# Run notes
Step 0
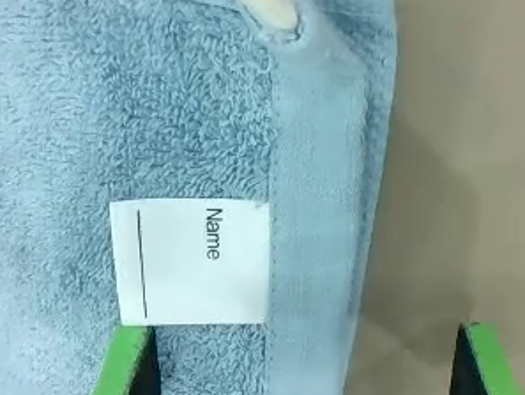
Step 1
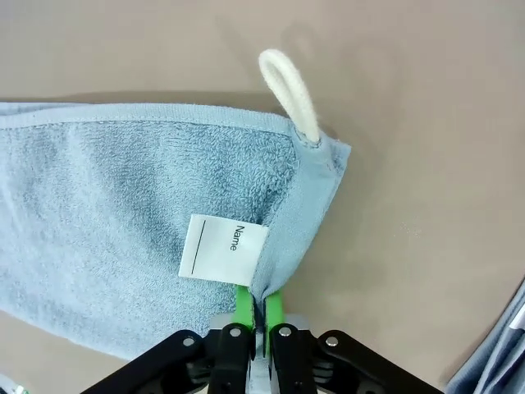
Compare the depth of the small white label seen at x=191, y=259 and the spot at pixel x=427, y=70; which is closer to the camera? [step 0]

The spot at pixel x=427, y=70.

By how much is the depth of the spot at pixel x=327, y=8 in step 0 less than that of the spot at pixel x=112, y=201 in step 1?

24 mm.

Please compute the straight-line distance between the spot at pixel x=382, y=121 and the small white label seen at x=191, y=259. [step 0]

Roughly 54 mm.

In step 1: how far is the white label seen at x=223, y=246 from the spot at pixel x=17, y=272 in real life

Roughly 174 mm.

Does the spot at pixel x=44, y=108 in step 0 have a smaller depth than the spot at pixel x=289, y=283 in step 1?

Yes.

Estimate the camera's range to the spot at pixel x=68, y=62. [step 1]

Roughly 112 mm.

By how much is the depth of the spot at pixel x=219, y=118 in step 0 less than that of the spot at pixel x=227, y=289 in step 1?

29 mm.

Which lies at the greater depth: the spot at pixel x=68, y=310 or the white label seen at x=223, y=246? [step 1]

The spot at pixel x=68, y=310.

